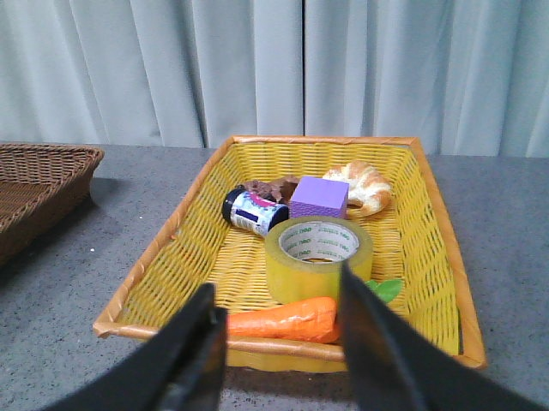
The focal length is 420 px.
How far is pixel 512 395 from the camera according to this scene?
63mm

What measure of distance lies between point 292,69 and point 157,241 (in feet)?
1.326

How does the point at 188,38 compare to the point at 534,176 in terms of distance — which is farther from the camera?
the point at 188,38

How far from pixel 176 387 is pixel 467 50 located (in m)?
0.713

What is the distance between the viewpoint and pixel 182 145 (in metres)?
0.827

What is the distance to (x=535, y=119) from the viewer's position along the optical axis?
69.7 cm

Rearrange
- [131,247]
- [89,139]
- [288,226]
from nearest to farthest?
1. [288,226]
2. [131,247]
3. [89,139]

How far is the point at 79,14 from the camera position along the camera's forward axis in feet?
2.379

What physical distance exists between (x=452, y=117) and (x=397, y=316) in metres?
0.707

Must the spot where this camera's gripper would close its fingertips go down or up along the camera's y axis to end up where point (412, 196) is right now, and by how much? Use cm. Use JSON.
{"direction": "up", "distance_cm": 3.1}

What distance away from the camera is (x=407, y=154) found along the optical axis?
60.8 cm

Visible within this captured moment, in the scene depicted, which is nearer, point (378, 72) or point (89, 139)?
point (378, 72)

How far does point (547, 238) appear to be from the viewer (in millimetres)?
520

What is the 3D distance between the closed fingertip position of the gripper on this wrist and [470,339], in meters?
0.237

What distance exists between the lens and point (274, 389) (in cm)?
35.0

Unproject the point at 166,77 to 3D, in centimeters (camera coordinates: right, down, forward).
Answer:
(-18.6, -21.0, 75.2)

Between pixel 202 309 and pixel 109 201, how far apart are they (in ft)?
1.950

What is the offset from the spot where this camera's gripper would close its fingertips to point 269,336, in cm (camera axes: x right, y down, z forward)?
(-0.5, 7.8, 21.4)

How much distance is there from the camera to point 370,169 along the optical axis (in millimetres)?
577

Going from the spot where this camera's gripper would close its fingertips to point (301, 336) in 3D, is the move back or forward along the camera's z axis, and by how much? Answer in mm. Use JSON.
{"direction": "forward", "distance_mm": 212}

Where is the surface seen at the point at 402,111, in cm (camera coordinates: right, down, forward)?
(22.4, -14.3, 72.4)

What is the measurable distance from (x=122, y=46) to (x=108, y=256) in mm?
409

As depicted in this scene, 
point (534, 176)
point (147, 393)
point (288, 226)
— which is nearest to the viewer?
point (147, 393)

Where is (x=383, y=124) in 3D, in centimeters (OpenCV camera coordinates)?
(19.5, -12.4, 73.8)

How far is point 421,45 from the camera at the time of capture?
0.667 metres

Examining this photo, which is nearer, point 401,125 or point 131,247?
point 131,247

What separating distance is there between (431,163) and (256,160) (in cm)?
30.3
